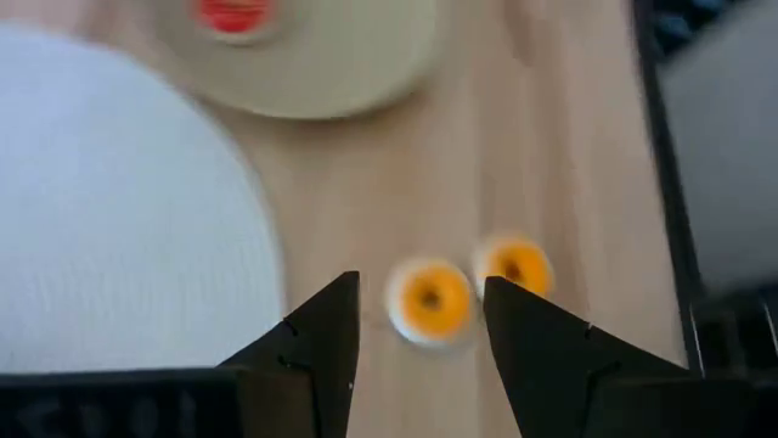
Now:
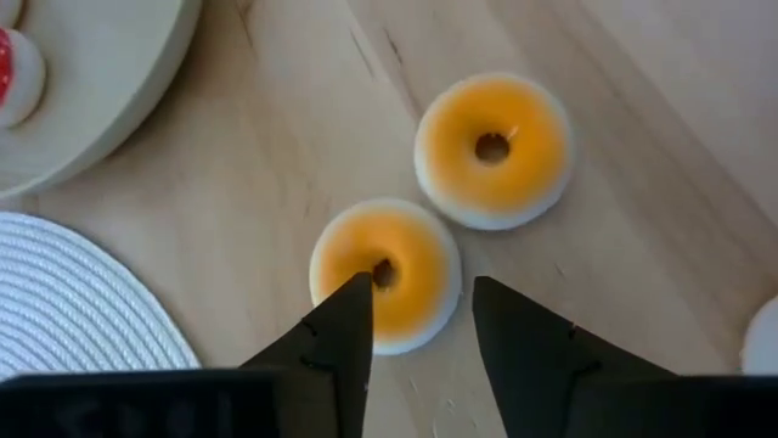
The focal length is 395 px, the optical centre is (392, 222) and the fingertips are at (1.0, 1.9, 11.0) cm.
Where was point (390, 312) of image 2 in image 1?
[429, 321]
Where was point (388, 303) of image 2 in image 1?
[428, 316]
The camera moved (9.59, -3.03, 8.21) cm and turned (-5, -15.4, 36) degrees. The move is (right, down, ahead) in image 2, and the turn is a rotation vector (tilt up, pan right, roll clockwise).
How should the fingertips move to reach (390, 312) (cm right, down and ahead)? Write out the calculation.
Match in image 1: (429, 321)
Lens distortion: small
Without the rotation = (429, 321) rotated by (5, 15.4, -36) degrees = (579, 217)
Disparity in x = 579 - 390 = 189 px
Pixels from centre = 579 - 392 = 187 px
Depth = (focal length * move right - pixels from centre * move ahead) / disparity = (395 * 9.59 - 187 * 8.21) / 189 = (3788.05 - 1535.27) / 189 = 2252.78 / 189 = 11.9 cm
Right of the camera = (x - centre x) * depth / focal length = (390 - 392) * 11.9 / 395 = -0.1 cm
Down from the camera = (y - centre y) * depth / focal length = (312 - 222) * 11.9 / 395 = 2.7 cm
From the fingertips = (right, down, depth) - fingertips = (-0.1, 2.7, 11.9) - (1.0, 1.9, 11.0) = (-1.1, 0.8, 0.9) cm
Between the fingers? maybe
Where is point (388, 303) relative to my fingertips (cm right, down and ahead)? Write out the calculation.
Match in image 1: (428, 316)
Lens distortion: small
Without the rotation = (428, 316) rotated by (5, 15.4, -36) degrees = (575, 213)
Disparity in x = 575 - 388 = 187 px
Pixels from centre = 575 - 392 = 183 px
Depth = (focal length * move right - pixels from centre * move ahead) / disparity = (395 * 9.59 - 183 * 8.21) / 187 = (3788.05 - 1502.43) / 187 = 2285.62 / 187 = 12.2 cm
Right of the camera = (x - centre x) * depth / focal length = (388 - 392) * 12.2 / 395 = -0.1 cm
Down from the camera = (y - centre y) * depth / focal length = (303 - 222) * 12.2 / 395 = 2.5 cm
From the fingertips = (right, down, depth) - fingertips = (-0.1, 2.5, 12.2) - (1.0, 1.9, 11.0) = (-1.1, 0.6, 1.2) cm
Between the fingers? maybe
